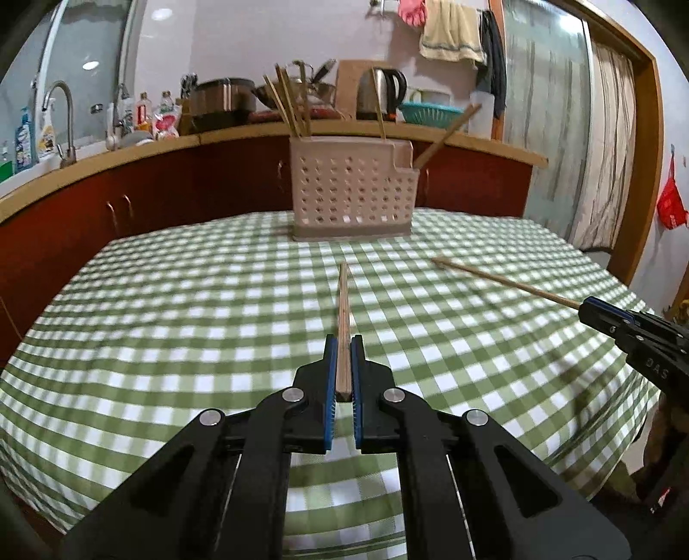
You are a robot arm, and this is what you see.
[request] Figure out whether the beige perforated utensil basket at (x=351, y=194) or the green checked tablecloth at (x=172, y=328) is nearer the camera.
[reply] In the depth comparison of the green checked tablecloth at (x=172, y=328) and the beige perforated utensil basket at (x=351, y=194), the closer one is the green checked tablecloth.
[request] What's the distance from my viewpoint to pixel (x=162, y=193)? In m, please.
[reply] Looking through the camera, pixel (x=162, y=193) is about 0.631 meters away.
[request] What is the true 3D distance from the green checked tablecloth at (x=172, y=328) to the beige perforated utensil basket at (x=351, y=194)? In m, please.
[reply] The segment joining the green checked tablecloth at (x=172, y=328) and the beige perforated utensil basket at (x=351, y=194) has a length of 0.271 meters.
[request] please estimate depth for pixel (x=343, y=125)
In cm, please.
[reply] Pixel (x=343, y=125) has a depth from the camera of 64.5 centimeters.
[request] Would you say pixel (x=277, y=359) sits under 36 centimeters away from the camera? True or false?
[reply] true
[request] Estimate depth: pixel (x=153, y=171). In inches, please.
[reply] Pixel (x=153, y=171) appears at a camera distance of 22.5 inches.
